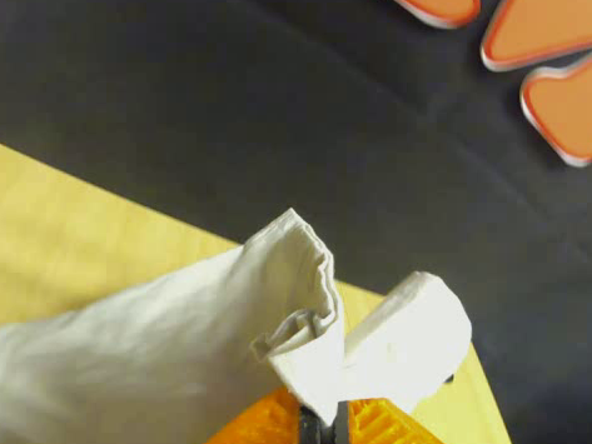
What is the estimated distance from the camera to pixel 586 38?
25.5 cm

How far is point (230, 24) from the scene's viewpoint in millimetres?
312

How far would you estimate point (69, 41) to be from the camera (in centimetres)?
31.7

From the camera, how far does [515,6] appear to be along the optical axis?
0.841 ft

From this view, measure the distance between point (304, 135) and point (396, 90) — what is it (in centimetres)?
10.7

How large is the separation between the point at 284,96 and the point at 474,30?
7.54 inches

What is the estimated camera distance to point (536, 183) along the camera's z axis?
0.40 metres

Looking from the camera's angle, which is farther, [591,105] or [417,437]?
[591,105]

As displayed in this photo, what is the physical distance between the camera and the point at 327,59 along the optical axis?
13.06 inches

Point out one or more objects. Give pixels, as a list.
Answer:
- white trousers (127,387)

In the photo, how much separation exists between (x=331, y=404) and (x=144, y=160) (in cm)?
39.7

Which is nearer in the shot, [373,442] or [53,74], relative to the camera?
[373,442]

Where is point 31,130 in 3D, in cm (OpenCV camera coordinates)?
(-32.5, -12.5, 40.1)

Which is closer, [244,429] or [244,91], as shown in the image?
[244,429]

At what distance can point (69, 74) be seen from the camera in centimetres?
34.6

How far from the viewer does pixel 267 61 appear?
0.34m

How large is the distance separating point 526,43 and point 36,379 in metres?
0.52

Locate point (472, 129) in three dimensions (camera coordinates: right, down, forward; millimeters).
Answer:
(176, -106, 364)
